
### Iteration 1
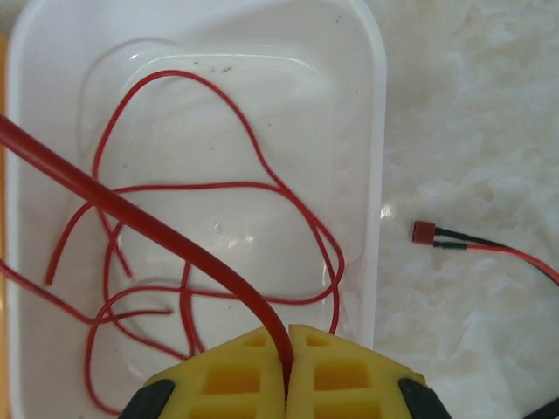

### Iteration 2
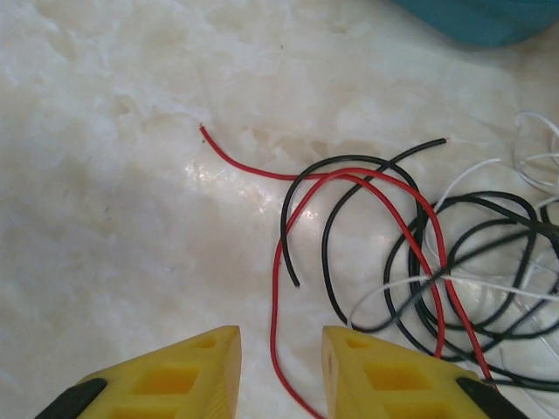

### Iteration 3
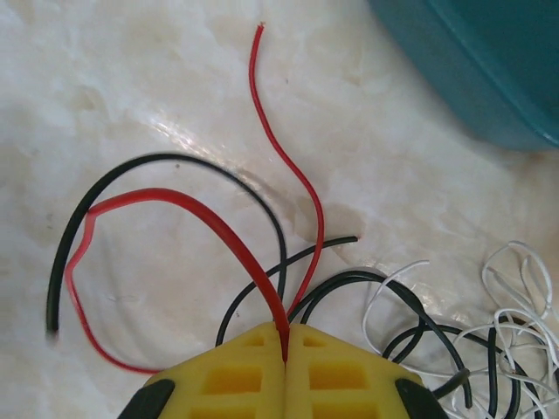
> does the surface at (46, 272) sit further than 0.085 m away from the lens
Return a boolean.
true
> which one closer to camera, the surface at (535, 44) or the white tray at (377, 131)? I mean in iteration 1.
the white tray at (377, 131)
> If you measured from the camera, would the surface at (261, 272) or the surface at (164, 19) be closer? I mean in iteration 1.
the surface at (164, 19)
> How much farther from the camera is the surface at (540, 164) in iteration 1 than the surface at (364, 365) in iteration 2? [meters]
0.129 m
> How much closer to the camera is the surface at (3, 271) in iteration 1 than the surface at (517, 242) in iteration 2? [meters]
0.029 m
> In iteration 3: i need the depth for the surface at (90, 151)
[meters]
about 0.188 m
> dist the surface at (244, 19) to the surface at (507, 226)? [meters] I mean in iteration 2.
about 0.192 m
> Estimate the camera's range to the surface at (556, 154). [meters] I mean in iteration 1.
about 0.197 m
